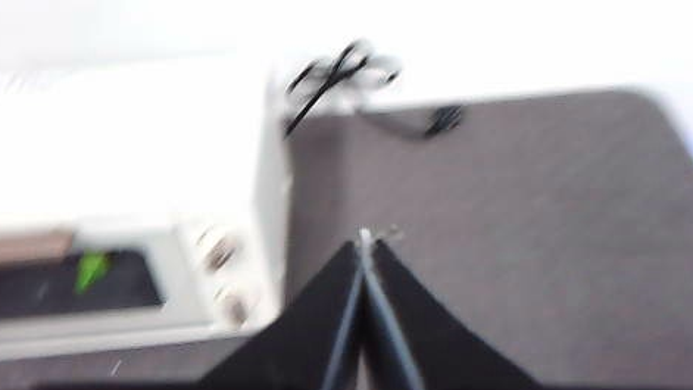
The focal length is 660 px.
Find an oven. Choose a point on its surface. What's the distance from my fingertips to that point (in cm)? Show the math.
Where the fingertips would meet: pixel (372, 286), depth ≈ 12.3 cm
Oven: pixel (90, 202), depth ≈ 54.5 cm
Forward = object depth − fingertip depth = 54.5 − 12.3 = 42.2 cm
Right of the fingertips ≈ -22.7 cm
Down from the fingertips ≈ 3.2 cm
Straight-line distance = √(forward² + right² + down²) = √(42.2² + (-22.7)² + 3.2²) = 48.0 cm
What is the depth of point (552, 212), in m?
0.788
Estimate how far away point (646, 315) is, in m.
0.671
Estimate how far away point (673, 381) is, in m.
0.614
